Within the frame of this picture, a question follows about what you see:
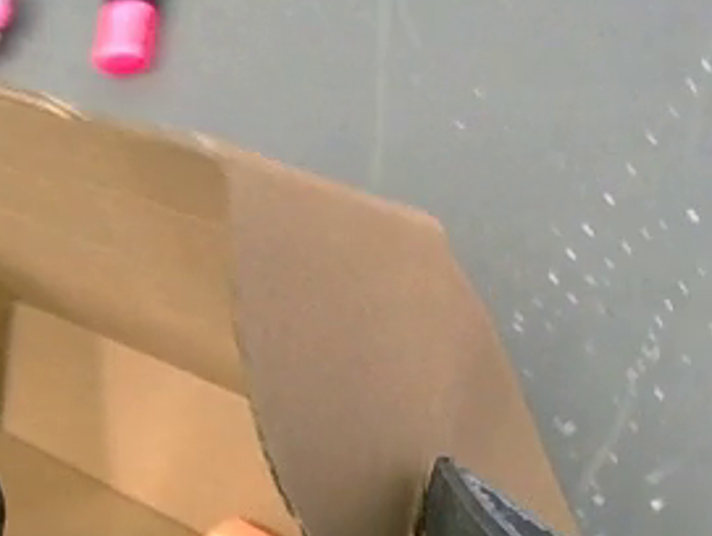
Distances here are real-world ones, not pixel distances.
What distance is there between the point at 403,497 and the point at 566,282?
0.824ft

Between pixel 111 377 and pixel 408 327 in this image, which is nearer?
pixel 408 327

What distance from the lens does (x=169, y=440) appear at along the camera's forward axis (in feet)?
1.251

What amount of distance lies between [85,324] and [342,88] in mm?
160

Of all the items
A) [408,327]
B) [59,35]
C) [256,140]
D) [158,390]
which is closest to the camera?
[408,327]

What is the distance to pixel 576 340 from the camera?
388 mm

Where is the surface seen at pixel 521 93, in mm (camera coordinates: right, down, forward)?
(67, -72, 445)

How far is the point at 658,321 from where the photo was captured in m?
0.385

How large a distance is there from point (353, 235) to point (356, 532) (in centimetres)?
4.4

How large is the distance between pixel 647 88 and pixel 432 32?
9.7 centimetres

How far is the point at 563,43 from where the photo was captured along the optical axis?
452 mm

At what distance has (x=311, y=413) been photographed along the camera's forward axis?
0.142 metres

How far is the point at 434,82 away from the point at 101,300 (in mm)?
189

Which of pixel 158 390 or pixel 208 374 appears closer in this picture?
pixel 208 374

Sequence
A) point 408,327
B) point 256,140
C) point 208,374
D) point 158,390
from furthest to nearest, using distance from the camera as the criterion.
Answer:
point 256,140 → point 158,390 → point 208,374 → point 408,327

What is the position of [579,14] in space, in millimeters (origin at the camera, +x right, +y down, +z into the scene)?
(93, -106, 457)

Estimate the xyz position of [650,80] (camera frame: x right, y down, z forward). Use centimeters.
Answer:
(11.6, -7.4, 43.3)

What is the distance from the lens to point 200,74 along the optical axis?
1.620ft

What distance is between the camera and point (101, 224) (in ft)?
0.868

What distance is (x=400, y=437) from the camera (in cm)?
16.1

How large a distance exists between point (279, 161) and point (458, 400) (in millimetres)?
294

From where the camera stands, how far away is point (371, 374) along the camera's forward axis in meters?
0.155
